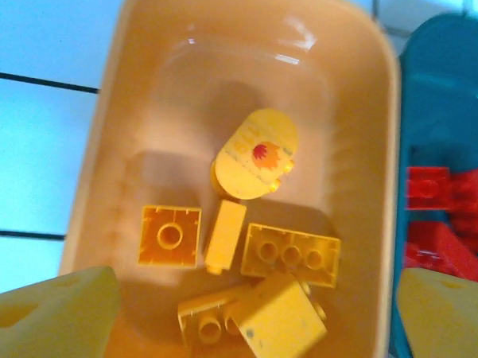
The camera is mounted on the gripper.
(1) How far does the hand have to reach forward to get level with the orange plastic bowl located at column 106, row 135? Reply in plain English.
Solution: Approximately 3.1 in.
(2) how far is the orange plastic bowl located at column 106, row 135 off the gripper centerline, left or right? Reply in plain English.
Solution: 3.0 in left.
(3) From the wrist camera's point of view, how high or low is the orange plastic bowl located at column 106, row 135 relative to the gripper's aim? Reply in plain English.
Solution: You need 0.7 in up.
